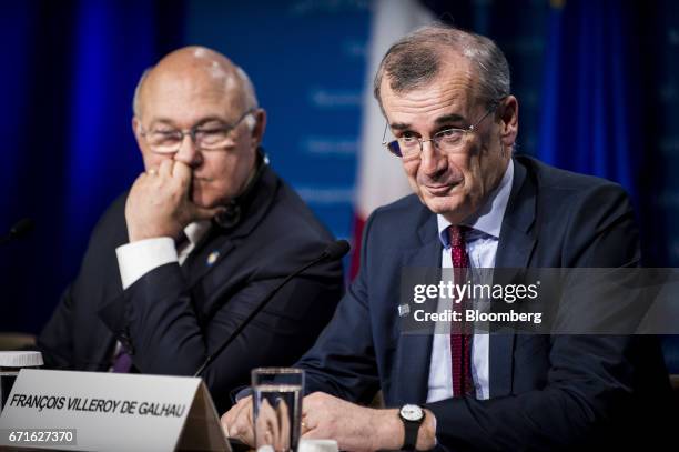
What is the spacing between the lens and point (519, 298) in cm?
442

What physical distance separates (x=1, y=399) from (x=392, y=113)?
3.98ft

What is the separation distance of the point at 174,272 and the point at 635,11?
3.76 metres

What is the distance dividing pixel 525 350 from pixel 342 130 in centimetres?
521

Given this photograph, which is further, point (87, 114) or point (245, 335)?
point (87, 114)

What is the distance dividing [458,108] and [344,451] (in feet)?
3.34

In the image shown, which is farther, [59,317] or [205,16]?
[205,16]

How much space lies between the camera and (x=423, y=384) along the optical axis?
15.0 feet

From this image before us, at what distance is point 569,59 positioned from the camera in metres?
8.59

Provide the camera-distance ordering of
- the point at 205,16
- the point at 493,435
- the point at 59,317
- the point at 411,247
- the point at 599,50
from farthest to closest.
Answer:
the point at 205,16 → the point at 599,50 → the point at 59,317 → the point at 411,247 → the point at 493,435

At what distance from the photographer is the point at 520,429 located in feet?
12.6

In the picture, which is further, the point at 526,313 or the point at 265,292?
the point at 265,292

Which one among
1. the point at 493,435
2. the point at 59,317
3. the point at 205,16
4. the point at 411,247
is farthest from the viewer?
the point at 205,16

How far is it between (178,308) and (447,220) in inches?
36.3

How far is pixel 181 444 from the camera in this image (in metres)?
3.37

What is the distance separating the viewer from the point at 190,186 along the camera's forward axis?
5930mm

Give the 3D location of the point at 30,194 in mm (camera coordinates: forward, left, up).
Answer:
(9664, 1567, 158)

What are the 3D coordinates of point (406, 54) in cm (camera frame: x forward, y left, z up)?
(451, -16, 40)

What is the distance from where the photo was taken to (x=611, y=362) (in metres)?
3.93

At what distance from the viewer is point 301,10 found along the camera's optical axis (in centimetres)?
970

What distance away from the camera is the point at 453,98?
4.44 m

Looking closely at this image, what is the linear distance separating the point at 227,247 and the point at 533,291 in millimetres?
1618

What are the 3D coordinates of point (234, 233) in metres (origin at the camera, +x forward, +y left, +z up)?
(5.91, 0.33, -0.02)
